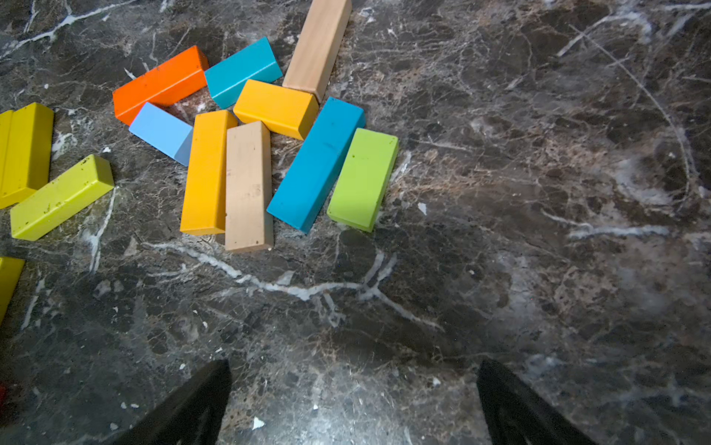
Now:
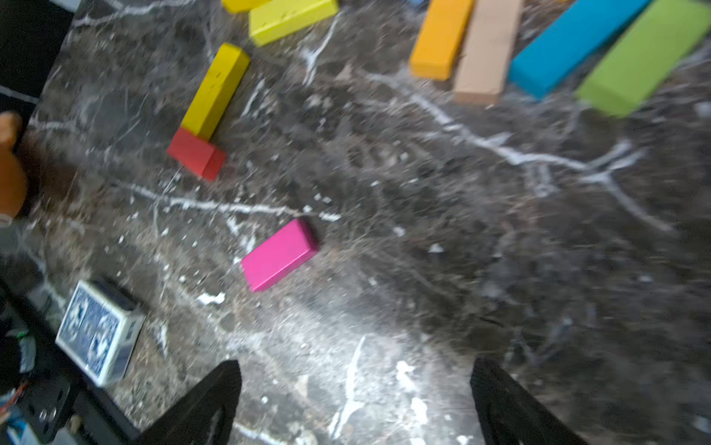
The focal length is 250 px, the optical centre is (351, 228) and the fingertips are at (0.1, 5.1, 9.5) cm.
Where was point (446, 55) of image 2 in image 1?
[212, 216]
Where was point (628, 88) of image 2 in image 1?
[356, 214]
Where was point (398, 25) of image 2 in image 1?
[174, 188]
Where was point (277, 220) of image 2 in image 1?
out of view
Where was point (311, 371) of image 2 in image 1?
out of view
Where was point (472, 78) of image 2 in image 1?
[238, 235]
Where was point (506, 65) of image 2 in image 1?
[263, 214]
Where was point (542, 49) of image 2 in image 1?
[287, 193]
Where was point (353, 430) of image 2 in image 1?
out of view
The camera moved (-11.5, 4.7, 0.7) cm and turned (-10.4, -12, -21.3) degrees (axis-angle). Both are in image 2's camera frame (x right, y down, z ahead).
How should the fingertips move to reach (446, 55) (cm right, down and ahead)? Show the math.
In image 1: (212, 216)
Lens distortion: small
With the camera's turn undone = (212, 216) rotated by (10.4, 12, 21.3) degrees = (290, 135)
Disparity in x = 290 - 446 = -156 px
Pixels from centre = 290 - 351 = -61 px
Depth = (focal length · move right - pixels from centre · move ahead) / disparity = (250 · (-11.5) - (-61) · 0.7) / (-156) = (-2875 - (-42.7)) / (-156) = -2832.3 / (-156) = 18.2 cm
Right of the camera ≈ 6.9 cm
Down from the camera ≈ -11.8 cm
From the fingertips = (right, down, depth) - fingertips = (6.9, -11.8, 18.2) - (0.1, 5.1, 9.5) = (6.8, -16.9, 8.7) cm
If I closed now, would that point be between the fingertips? no
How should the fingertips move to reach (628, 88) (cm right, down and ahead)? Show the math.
In image 1: (356, 214)
Lens distortion: small
With the camera's turn undone = (356, 214) rotated by (10.4, 12, 21.3) degrees = (423, 180)
Disparity in x = 423 - 628 = -205 px
Pixels from centre = 423 - 351 = 72 px
Depth = (focal length · move right - pixels from centre · move ahead) / disparity = (250 · (-11.5) - 72 · 0.7) / (-205) = (-2875 - 50.4) / (-205) = -2925.4 / (-205) = 14.3 cm
Right of the camera ≈ 15.9 cm
Down from the camera ≈ -7.5 cm
From the fingertips = (right, down, depth) - fingertips = (15.9, -7.5, 14.3) - (0.1, 5.1, 9.5) = (15.8, -12.6, 4.8) cm
If I closed now, would that point be between the fingertips? no
